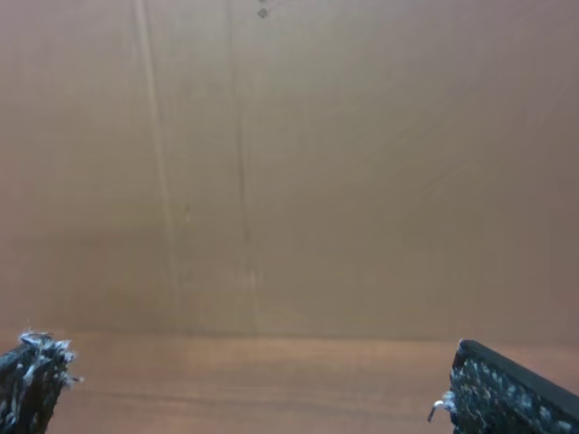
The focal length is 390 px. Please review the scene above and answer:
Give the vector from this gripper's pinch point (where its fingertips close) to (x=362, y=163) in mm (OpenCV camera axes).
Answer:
(113, -114, 492)

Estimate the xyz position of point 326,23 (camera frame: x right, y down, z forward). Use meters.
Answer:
(0.050, -0.268, 0.544)

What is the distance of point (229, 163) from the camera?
24.18 inches

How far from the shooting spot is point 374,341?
64.6cm

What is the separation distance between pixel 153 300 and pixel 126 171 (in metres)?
0.238

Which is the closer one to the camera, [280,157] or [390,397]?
[390,397]

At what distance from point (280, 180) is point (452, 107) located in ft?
0.862

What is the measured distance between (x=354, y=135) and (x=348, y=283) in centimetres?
23.5

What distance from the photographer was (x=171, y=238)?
662 millimetres

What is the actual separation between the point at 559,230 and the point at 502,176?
0.113 metres

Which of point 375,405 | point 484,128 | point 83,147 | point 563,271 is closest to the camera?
point 375,405

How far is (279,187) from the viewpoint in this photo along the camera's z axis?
614 mm

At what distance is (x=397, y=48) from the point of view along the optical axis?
0.540 meters

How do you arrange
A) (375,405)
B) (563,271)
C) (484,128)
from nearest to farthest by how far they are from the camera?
(375,405)
(484,128)
(563,271)

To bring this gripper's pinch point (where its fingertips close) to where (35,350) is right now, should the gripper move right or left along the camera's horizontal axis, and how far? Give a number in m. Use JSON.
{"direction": "left", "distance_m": 0.048}

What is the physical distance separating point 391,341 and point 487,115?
369 millimetres

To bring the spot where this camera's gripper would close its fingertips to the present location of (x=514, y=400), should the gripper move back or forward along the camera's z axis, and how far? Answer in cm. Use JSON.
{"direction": "back", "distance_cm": 1.8}

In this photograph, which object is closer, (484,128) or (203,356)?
(484,128)

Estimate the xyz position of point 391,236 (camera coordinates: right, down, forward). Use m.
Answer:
(0.154, 0.030, 0.609)

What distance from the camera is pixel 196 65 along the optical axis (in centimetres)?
58.2

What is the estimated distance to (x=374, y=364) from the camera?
0.588 m

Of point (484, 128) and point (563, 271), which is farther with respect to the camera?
point (563, 271)

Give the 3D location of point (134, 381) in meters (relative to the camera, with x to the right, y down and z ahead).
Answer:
(-0.237, 0.251, 0.581)

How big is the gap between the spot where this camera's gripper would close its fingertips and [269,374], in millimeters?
524

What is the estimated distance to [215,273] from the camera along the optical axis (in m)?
0.668

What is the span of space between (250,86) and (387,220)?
0.288m

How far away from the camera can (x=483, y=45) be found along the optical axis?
1.722 ft
